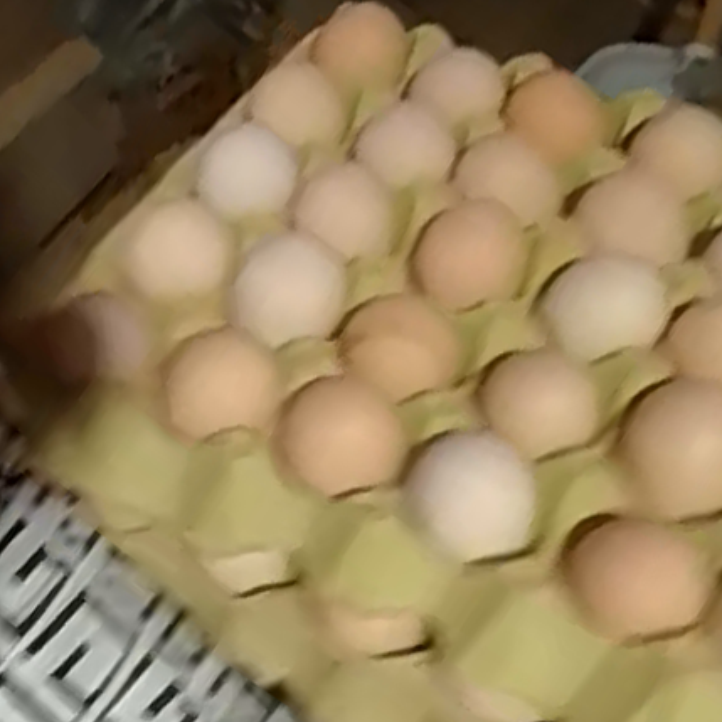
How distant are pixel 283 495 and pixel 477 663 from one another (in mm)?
80

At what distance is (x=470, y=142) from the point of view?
490 mm

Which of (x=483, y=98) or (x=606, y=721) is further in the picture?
(x=483, y=98)

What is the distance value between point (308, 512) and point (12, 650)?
102mm

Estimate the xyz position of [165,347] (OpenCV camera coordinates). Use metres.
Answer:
(-0.067, -0.004, 0.399)

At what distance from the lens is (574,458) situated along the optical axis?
0.38 meters

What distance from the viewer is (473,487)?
1.203 feet

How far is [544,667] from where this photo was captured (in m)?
0.35

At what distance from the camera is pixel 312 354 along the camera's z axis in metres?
0.41

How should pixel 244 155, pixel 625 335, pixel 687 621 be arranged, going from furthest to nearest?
pixel 244 155, pixel 625 335, pixel 687 621

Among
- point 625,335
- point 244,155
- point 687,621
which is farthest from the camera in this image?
point 244,155

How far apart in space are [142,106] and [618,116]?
1347 millimetres

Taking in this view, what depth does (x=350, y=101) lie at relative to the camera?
0.50 m

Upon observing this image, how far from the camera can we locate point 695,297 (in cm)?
42.9

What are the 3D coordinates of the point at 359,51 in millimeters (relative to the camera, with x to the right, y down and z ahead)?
(-2, -129, 508)

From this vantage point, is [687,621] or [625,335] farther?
[625,335]

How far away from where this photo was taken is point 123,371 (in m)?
0.40

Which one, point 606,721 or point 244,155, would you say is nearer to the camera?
point 606,721

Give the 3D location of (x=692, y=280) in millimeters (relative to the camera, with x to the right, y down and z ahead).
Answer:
(117, -27, 433)

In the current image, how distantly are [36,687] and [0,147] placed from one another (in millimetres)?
999

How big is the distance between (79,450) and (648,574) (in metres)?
0.19

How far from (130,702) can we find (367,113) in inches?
10.67

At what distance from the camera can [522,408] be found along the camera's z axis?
396mm
